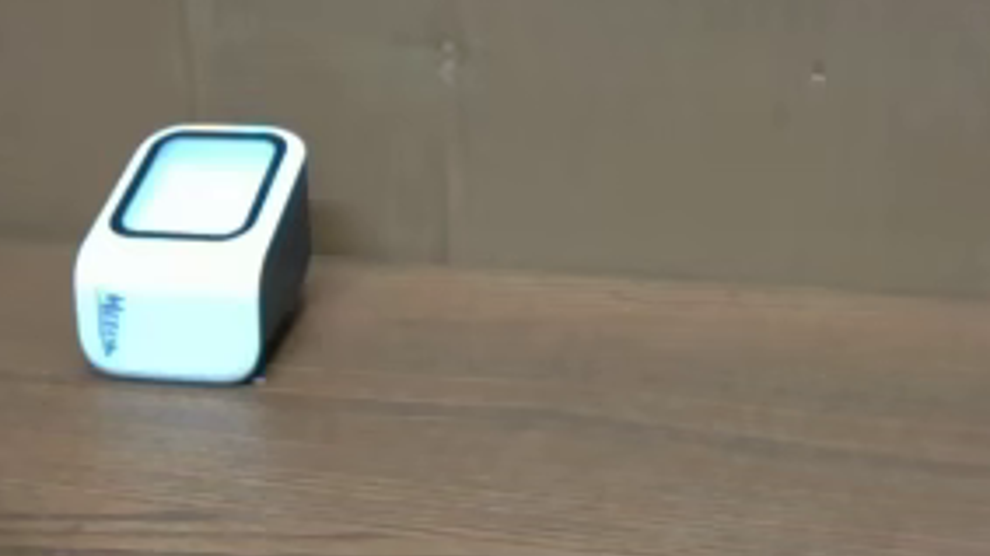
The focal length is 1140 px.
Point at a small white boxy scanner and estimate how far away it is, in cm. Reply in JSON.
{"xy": [197, 243], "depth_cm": 52.0}
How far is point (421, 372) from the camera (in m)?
0.535
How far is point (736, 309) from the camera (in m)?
0.593
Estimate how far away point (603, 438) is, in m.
0.480
